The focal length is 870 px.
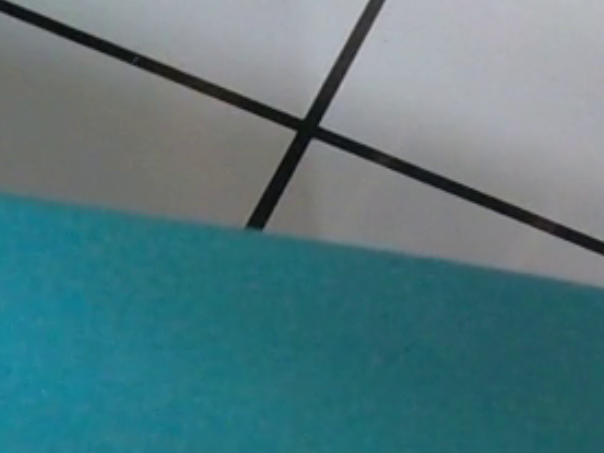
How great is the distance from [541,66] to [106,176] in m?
0.118

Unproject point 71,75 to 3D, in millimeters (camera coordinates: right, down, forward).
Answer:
(-54, -35, 217)

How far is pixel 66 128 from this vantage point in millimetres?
208

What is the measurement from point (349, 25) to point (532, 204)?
0.070 meters

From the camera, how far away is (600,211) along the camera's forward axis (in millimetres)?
210

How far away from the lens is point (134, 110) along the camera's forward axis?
0.698ft

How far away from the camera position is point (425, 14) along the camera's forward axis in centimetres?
24.1

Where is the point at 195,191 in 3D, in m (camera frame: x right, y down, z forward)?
(-0.023, -0.008, 0.202)

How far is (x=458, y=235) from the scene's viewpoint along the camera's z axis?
202 mm

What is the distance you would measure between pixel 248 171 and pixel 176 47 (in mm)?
41

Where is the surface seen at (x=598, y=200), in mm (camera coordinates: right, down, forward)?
(75, -7, 212)

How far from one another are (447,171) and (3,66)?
107 mm

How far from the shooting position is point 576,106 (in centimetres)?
22.8

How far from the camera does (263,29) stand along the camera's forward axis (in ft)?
0.758

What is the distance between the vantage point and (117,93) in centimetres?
21.5

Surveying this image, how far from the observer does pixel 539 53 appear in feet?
0.778
